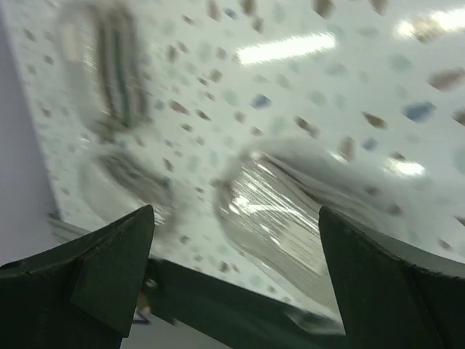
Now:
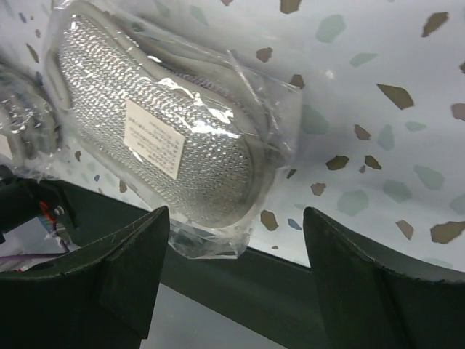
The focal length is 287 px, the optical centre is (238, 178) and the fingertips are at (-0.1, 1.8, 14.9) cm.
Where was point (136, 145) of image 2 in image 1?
[290, 250]
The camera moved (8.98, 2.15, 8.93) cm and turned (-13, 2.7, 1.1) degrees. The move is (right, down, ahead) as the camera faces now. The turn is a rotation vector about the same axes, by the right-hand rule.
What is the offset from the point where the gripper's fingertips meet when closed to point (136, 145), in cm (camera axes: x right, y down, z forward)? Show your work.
Same point in image 1: (290, 250)
Lens distortion: small
Corrected for the turn = (290, 250) rotated by (13, -2.7, -1.1) degrees = (275, 182)
Parallax in x = 275 - 136 = 139 px
Pixels from centre = 275 - 238 = 37 px
Depth = (focal length × move right - pixels from centre × move ahead) / parallax = (287 × 8.98 - 37 × 8.93) / 139 = (2577.26 - 330.41) / 139 = 2246.85 / 139 = 16.2 cm
Right of the camera = (x - centre x) × depth / focal length = (136 - 238) × 16.2 / 287 = -5.8 cm
Down from the camera = (y - centre y) × depth / focal length = (145 - 178) × 16.2 / 287 = -1.9 cm
Offset = (right, down, depth) - fingertips = (-5.8, -1.9, 16.2) - (-0.1, 1.8, 14.9) = (-5.7, -3.7, 1.3) cm
Between the fingers? no
